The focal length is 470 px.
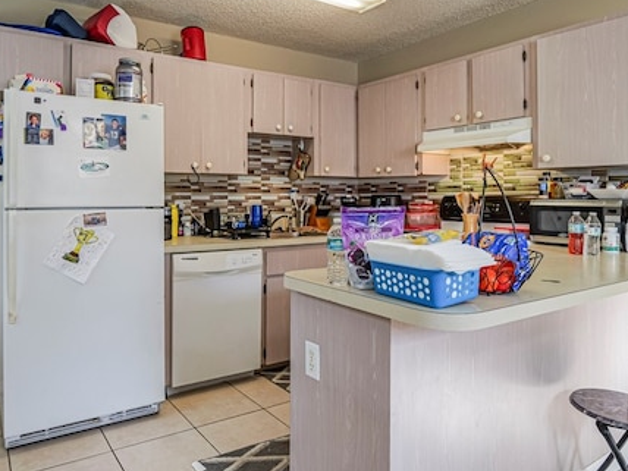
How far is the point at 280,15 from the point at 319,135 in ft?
3.38

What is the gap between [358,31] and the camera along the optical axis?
11.9 feet

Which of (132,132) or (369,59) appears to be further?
(369,59)

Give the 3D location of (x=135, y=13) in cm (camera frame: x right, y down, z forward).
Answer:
(-125, -155, 306)

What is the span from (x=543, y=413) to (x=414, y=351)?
0.82 meters

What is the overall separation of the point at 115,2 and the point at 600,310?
3.19 m

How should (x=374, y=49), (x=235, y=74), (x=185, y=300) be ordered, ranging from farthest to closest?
(x=374, y=49) → (x=235, y=74) → (x=185, y=300)

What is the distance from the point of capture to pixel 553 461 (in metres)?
2.00

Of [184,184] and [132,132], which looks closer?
[132,132]

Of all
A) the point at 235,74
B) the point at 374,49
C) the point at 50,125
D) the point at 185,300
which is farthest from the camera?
the point at 374,49

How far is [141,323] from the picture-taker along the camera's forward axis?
253 cm

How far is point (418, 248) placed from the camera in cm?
121

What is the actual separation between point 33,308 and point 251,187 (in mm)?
1998

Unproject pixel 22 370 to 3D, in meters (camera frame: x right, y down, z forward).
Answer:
(-1.40, 0.65, 2.19)

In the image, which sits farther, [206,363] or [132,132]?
[206,363]

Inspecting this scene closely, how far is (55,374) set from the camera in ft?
7.49

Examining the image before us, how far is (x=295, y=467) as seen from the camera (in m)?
1.76

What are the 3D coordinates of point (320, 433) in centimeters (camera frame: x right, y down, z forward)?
(1, 65, 164)

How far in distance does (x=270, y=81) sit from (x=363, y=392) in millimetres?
2669

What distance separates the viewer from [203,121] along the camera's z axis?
320 cm

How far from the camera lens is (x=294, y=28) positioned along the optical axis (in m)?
3.47

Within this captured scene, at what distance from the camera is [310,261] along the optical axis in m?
3.41

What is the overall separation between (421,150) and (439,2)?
1.02 meters
